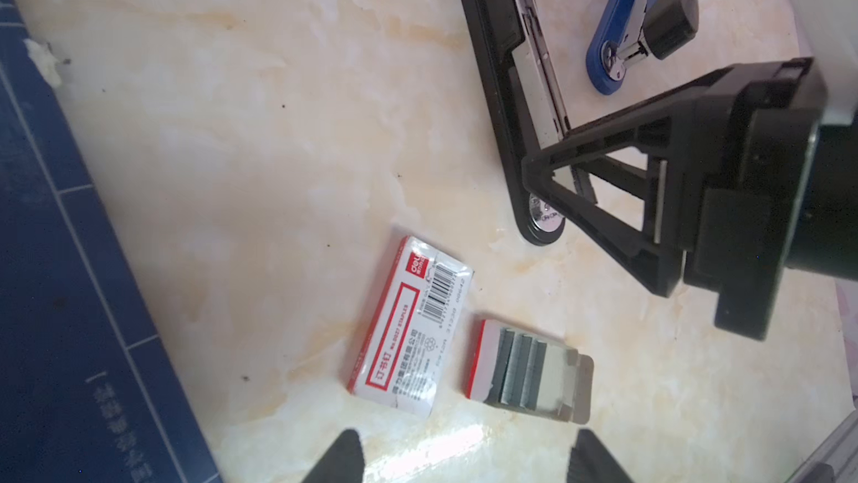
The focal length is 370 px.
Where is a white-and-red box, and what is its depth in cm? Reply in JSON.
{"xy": [420, 306], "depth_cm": 17.2}
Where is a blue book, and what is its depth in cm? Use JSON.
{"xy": [85, 482], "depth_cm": 10.9}
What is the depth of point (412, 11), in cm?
20.2
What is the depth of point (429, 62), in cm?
20.4
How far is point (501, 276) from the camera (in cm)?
21.5
